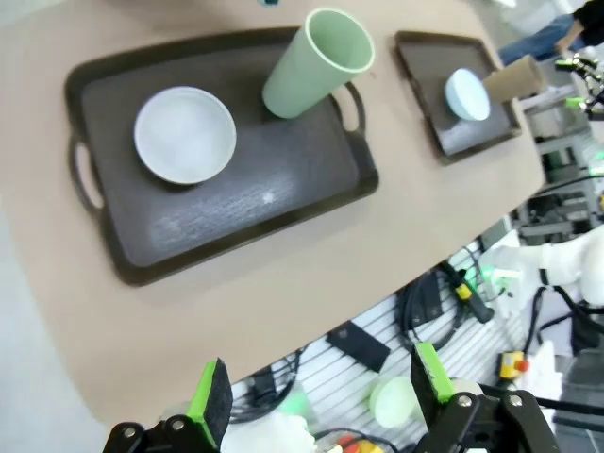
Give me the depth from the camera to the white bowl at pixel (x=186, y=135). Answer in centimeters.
roughly 39.6 cm
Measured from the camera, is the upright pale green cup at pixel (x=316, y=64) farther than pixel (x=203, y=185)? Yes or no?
no
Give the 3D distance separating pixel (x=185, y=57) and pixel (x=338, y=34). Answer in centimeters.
roughly 21.2 cm
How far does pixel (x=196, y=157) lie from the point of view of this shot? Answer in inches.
roughly 15.9 in
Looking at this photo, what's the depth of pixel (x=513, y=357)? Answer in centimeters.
roughly 90.7 cm
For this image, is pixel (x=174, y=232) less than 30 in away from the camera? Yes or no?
yes
